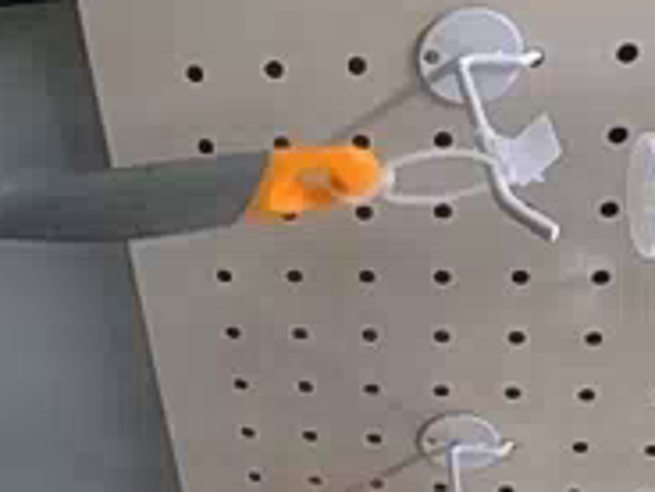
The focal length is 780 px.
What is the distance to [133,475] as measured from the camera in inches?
17.07

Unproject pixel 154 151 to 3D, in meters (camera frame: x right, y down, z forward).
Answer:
(-0.067, -0.036, 0.290)

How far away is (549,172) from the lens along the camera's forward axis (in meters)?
0.282

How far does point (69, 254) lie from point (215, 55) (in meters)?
0.140

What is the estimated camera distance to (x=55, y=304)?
37.2 cm

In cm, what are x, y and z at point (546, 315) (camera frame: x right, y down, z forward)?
(8.3, 2.6, 31.4)

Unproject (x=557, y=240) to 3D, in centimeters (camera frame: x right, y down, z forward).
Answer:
(8.3, -0.3, 29.7)

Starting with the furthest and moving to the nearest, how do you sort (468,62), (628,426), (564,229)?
1. (628,426)
2. (564,229)
3. (468,62)

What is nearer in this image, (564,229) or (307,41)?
(307,41)

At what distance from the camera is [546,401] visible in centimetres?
33.7

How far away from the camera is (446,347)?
1.073ft

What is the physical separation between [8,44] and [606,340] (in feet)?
0.879

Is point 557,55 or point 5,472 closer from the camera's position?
point 557,55

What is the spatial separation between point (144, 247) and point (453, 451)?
6.28 inches

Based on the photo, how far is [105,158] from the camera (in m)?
0.328

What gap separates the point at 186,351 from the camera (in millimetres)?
341

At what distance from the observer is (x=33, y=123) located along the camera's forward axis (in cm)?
32.0

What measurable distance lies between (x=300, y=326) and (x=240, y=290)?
3.0cm

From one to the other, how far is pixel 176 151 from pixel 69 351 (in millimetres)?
152

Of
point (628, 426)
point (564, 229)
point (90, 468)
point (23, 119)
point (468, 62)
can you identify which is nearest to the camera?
point (468, 62)

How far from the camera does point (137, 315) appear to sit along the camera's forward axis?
1.219ft

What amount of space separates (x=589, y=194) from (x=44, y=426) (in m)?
0.305

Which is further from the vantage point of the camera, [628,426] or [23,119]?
[628,426]
